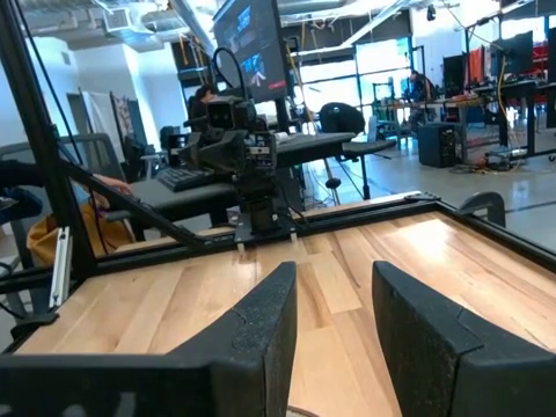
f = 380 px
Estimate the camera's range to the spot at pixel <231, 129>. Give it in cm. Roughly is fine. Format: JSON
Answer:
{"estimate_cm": 60}
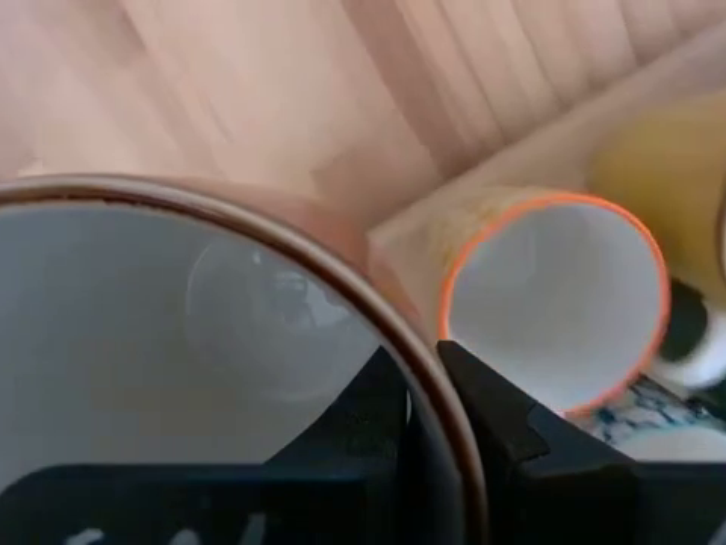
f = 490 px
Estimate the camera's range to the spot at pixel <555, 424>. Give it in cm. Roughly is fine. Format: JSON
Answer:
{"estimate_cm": 7}
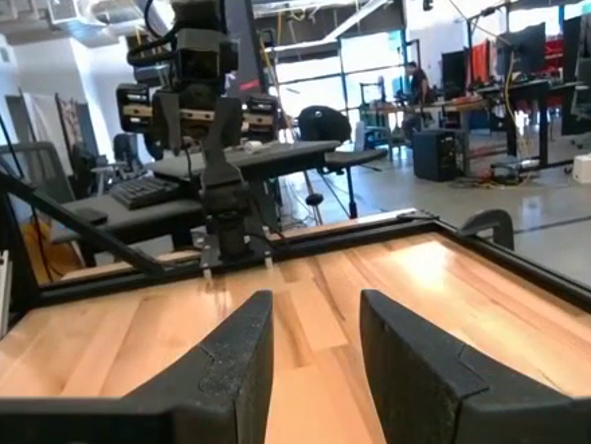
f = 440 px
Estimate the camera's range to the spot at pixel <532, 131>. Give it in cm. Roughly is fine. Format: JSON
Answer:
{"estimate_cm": 519}
